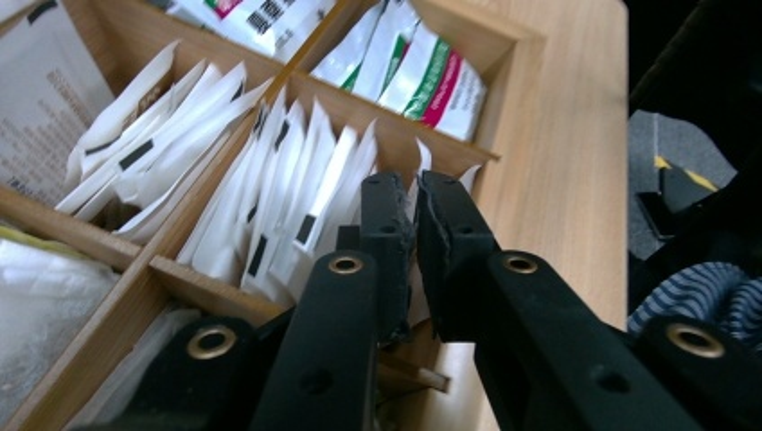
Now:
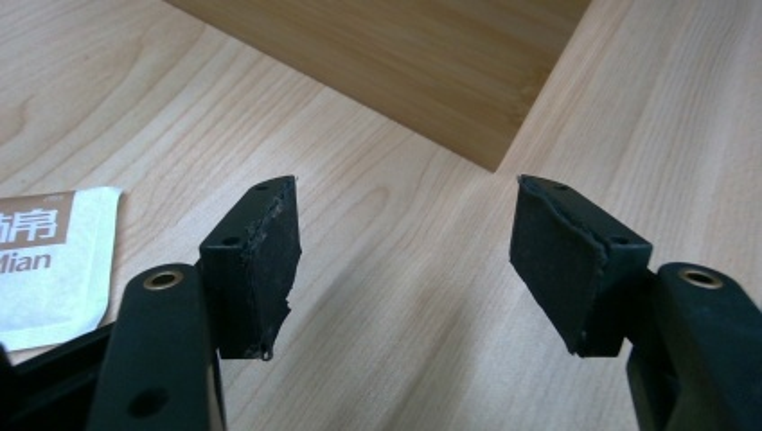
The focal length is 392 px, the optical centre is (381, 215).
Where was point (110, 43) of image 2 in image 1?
out of view
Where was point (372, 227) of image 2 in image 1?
out of view
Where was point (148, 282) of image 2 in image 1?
on the gripper
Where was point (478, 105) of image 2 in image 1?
out of view
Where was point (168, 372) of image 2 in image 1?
on the gripper
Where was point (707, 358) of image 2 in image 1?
on the gripper
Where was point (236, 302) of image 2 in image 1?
on the gripper
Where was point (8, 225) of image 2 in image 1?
out of view
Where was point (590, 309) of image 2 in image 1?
on the gripper
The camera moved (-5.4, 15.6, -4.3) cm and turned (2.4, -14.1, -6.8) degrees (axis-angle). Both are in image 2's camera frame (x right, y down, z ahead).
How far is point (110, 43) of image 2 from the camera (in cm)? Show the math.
In image 1: out of view, so can't triangulate
Estimated depth ≈ 16.6 cm
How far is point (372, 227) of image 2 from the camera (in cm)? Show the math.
In image 1: out of view, so can't triangulate
Estimated depth ≈ 13.1 cm
